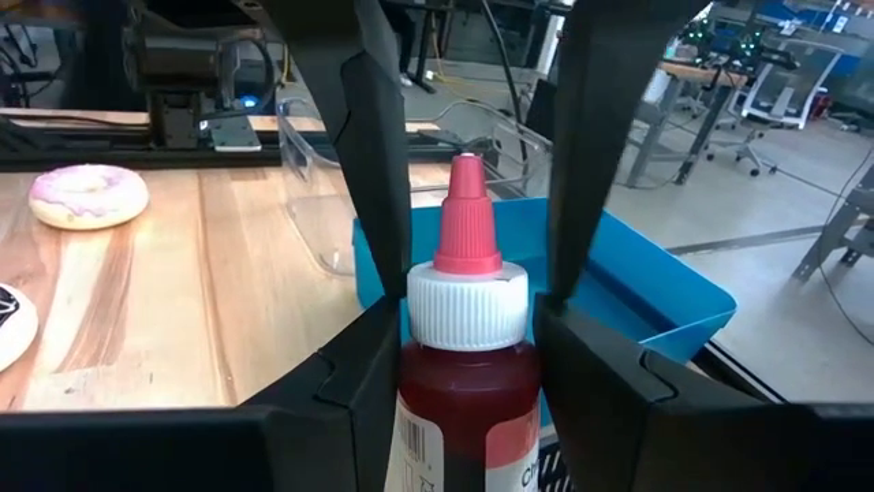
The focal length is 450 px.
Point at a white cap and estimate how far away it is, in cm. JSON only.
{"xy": [469, 308], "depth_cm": 8.8}
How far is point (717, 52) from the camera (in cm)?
291.8
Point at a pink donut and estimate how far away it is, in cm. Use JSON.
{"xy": [89, 196], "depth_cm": 37.2}
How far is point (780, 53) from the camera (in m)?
3.034
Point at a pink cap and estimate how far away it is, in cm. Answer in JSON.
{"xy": [469, 254], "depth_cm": 9.4}
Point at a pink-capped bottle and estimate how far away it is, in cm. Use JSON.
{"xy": [469, 412], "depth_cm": 8.8}
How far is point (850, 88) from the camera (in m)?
4.501
